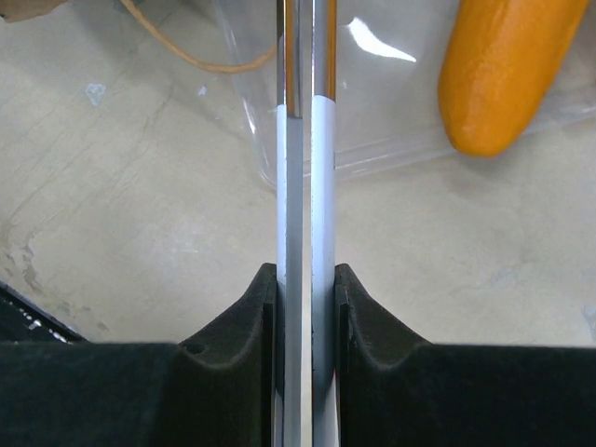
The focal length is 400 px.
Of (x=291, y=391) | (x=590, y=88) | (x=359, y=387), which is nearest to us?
(x=359, y=387)

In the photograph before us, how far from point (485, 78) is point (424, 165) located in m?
0.077

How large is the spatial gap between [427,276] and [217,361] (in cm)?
26.0

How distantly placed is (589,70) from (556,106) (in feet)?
0.104

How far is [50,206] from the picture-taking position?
32.9 cm

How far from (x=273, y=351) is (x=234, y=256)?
204 mm

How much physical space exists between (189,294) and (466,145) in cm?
23.0

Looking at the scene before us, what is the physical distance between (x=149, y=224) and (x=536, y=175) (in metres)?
0.292

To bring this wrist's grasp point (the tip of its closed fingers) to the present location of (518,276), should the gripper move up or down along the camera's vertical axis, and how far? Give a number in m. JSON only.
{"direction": "down", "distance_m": 0.021}

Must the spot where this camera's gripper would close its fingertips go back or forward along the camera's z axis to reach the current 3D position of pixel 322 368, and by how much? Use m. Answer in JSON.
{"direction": "back", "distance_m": 0.039}

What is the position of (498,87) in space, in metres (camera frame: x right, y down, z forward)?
(0.113, -0.077, 0.222)

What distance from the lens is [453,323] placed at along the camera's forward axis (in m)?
0.299

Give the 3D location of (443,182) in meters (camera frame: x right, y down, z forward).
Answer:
(0.106, -0.029, 0.288)

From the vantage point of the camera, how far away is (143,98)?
0.309 meters

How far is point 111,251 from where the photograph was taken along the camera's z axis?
32.7 centimetres

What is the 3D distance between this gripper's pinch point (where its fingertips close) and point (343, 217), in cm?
15.5

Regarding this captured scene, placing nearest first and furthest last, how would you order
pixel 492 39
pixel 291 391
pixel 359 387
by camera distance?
pixel 359 387
pixel 291 391
pixel 492 39

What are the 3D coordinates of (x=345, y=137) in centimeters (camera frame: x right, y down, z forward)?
(3.4, -6.2, 29.3)

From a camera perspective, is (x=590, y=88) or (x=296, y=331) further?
(x=590, y=88)

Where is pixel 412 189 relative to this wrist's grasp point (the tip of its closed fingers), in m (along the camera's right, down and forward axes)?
(0.079, -0.043, 0.142)

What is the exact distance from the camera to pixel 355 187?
0.296 m

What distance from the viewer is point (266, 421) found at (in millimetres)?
101

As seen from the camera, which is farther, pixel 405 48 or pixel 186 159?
pixel 186 159

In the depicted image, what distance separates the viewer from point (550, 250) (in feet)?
0.929

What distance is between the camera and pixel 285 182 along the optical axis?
0.125m

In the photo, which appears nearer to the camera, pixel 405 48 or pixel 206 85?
pixel 405 48

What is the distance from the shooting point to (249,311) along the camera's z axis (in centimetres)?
9.7
